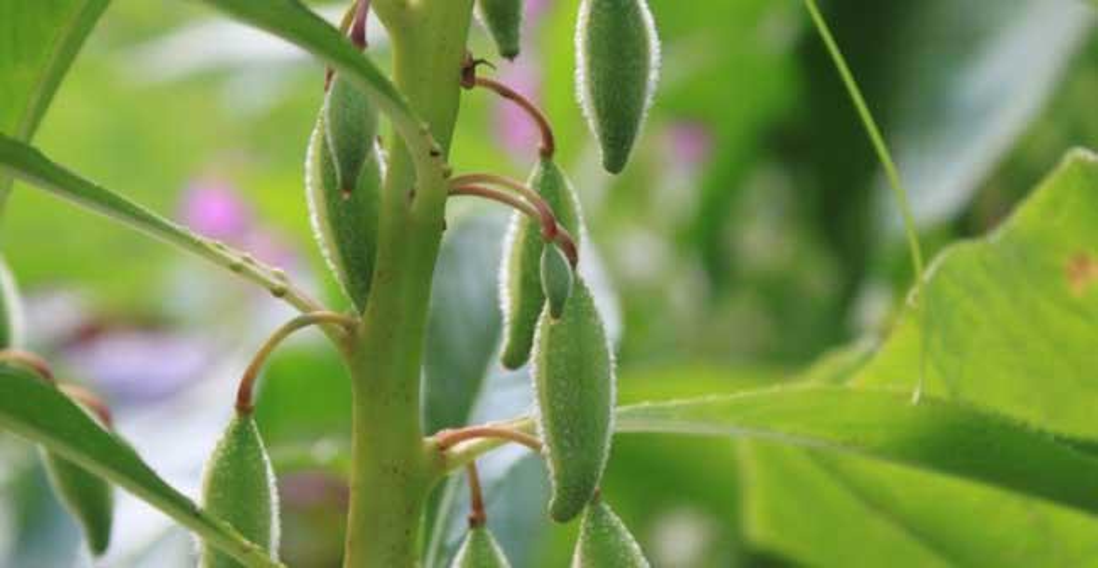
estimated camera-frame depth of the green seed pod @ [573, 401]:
24.7 centimeters
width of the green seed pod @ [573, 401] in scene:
0.6 centimeters
